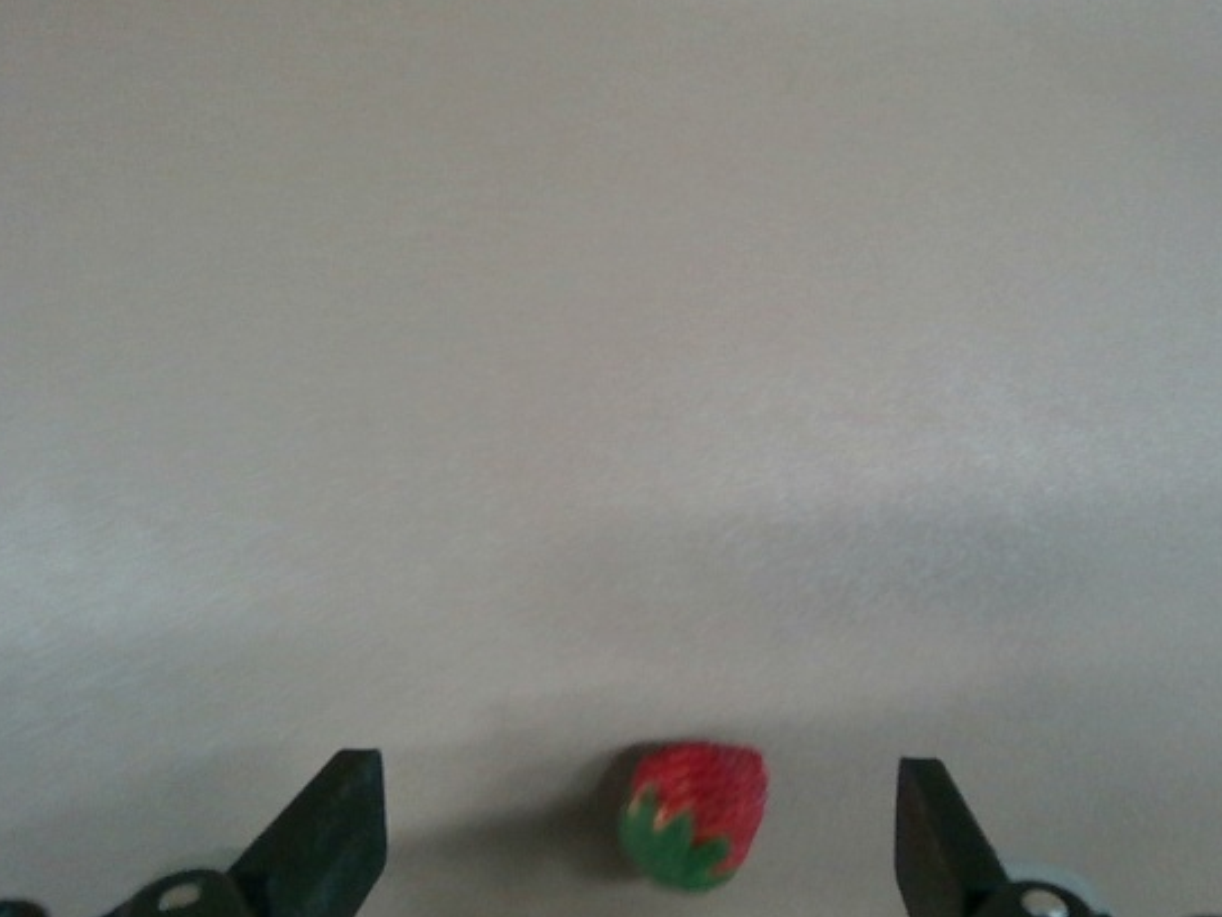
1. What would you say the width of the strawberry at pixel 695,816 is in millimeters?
30 mm.
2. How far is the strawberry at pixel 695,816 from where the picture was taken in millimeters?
183 mm.
